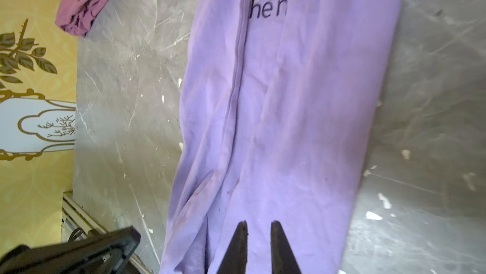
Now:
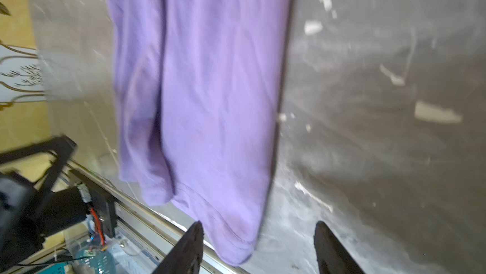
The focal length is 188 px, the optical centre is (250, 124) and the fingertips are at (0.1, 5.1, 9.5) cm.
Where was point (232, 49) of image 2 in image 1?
[301, 209]
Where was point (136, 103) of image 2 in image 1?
[189, 221]
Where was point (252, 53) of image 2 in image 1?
[321, 219]
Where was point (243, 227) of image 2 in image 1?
out of view
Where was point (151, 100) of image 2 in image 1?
[202, 217]
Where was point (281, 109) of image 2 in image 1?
[341, 267]
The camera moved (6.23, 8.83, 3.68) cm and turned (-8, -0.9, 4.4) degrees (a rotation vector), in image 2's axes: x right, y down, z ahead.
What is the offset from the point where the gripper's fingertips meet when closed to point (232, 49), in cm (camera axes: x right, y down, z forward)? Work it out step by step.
Match in image 1: (301, 209)
Lens distortion: small, but non-square pixels can throw off triangulation
Estimated depth ≈ 13.1 cm
Right of the camera ≈ -1.3 cm
Down from the camera ≈ -4.8 cm
Offset = (right, down, depth) − fingertips = (-1.3, -4.8, 13.1) − (0.1, 5.1, 9.5) = (-1.4, -9.9, 3.6) cm
If I closed now, would that point be between the fingertips? no
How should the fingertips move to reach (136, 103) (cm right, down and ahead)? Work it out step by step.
Match in image 1: (189, 221)
Lens distortion: small, but non-square pixels can throw off triangulation
Estimated depth ≈ 18.4 cm
Right of the camera ≈ -11.2 cm
Down from the camera ≈ -1.9 cm
Offset = (right, down, depth) − fingertips = (-11.2, -1.9, 18.4) − (0.1, 5.1, 9.5) = (-11.3, -7.0, 8.9) cm
If I closed now, would that point be between the fingertips? no
